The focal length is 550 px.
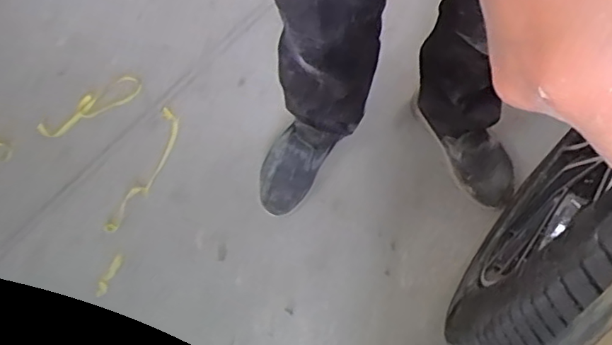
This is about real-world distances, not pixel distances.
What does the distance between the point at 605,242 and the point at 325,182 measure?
0.645 meters

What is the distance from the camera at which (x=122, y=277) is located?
1.002m

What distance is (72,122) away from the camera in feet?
3.627

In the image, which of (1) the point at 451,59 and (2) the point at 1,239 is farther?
(2) the point at 1,239

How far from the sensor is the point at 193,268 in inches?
39.71

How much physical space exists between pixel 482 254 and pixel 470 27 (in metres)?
0.341

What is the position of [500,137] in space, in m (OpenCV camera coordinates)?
(0.349, -0.062, 0.993)

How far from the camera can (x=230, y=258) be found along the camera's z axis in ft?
3.324

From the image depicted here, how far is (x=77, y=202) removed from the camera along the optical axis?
1045mm

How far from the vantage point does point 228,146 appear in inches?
42.78

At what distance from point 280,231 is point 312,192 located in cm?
9.3

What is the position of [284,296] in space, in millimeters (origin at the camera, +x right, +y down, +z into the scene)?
(-39, 223, 992)

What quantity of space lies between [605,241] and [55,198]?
94.2 cm

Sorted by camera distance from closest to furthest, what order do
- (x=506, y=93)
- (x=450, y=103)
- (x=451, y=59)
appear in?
(x=506, y=93), (x=451, y=59), (x=450, y=103)

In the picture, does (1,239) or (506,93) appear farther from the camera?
(1,239)

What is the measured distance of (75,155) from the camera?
1.070m

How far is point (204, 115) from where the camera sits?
111.1 centimetres

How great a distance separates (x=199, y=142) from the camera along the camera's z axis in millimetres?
1092

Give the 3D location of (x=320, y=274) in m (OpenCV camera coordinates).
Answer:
(0.027, 0.185, 1.001)

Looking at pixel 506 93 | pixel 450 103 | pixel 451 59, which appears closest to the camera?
pixel 506 93

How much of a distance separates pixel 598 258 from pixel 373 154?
2.145ft

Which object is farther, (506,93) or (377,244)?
(377,244)

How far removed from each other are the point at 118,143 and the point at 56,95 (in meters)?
0.169
